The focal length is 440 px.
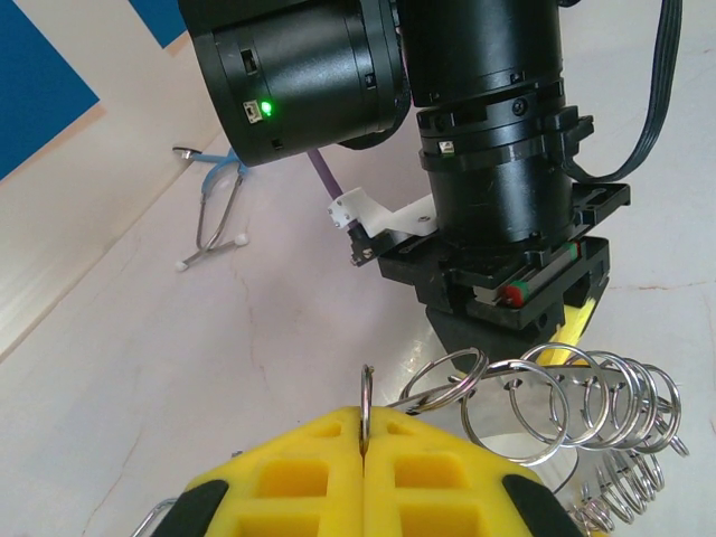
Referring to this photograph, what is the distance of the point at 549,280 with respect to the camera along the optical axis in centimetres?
16.2

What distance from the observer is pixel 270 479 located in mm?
71

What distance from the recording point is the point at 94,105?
1.870 ft

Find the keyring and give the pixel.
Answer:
[559, 392]

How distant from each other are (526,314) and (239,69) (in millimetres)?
124

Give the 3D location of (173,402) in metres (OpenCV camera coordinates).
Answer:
(-0.144, 0.105, 0.341)

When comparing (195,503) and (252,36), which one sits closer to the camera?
(195,503)

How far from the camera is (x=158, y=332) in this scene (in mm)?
407

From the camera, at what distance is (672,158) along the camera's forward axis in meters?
0.301

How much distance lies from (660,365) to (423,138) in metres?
0.168

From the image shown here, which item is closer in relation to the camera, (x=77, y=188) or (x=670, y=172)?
(x=670, y=172)

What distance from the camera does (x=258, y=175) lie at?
0.531 m

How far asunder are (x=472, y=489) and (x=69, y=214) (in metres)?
0.639

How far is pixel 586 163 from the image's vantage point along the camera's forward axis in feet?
1.080

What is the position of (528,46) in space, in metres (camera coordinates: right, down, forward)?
(0.055, -0.071, 0.141)

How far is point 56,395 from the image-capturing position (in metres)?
0.409

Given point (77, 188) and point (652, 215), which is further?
point (77, 188)
